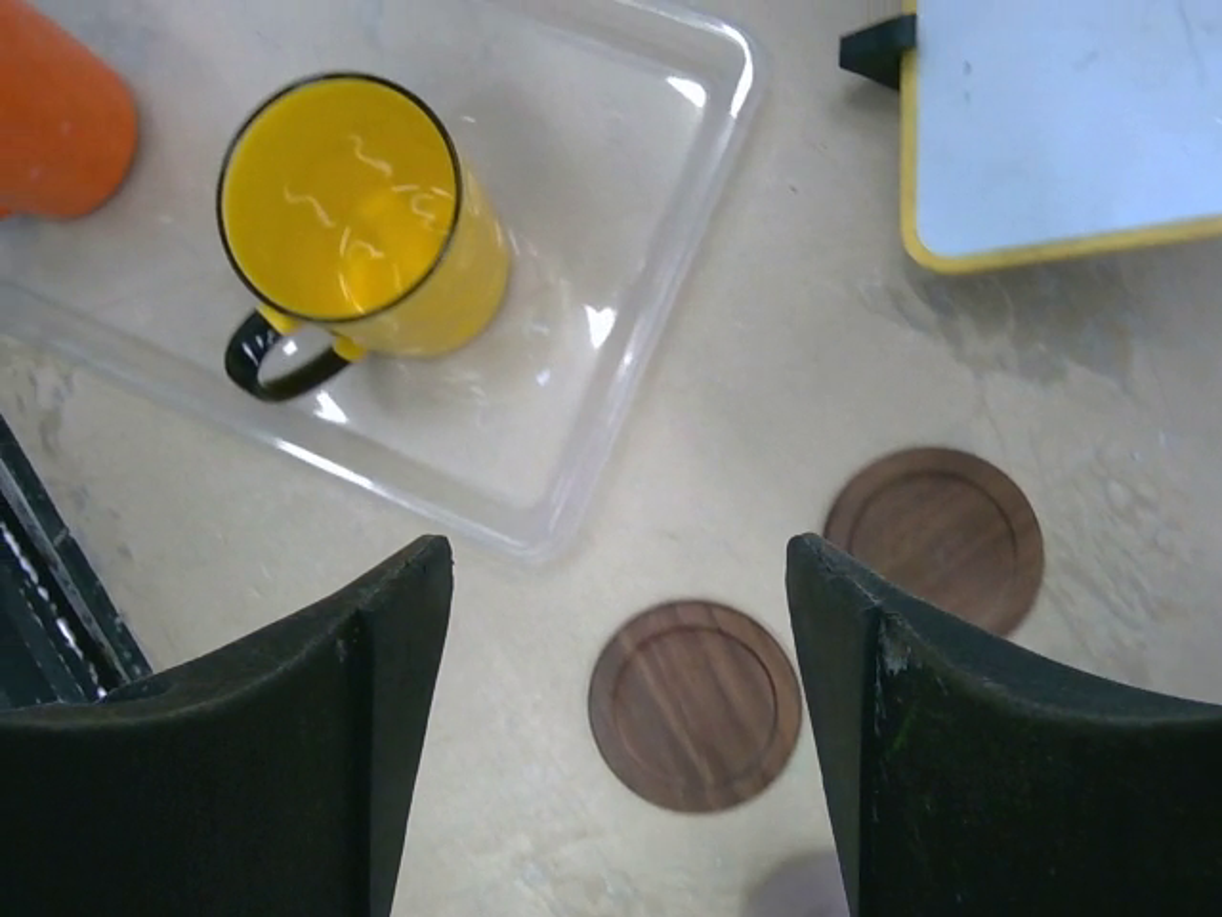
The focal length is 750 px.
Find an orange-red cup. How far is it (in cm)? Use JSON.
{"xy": [65, 106], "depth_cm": 31.1}
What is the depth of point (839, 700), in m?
0.114
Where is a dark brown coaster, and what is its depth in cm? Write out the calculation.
Location: (694, 686)
Endpoints: (619, 631), (770, 783)
Apparent span = sqrt((770 - 619)^2 + (783 - 631)^2) = 214 px
Physical span ≈ 9.0 cm
Distance = focal length * physical span / apparent span = 750 * 9.0 / 214 = 31.5 cm
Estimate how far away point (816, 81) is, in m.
0.327
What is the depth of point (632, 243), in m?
0.332
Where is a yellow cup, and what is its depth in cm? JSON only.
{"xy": [363, 234], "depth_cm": 33.2}
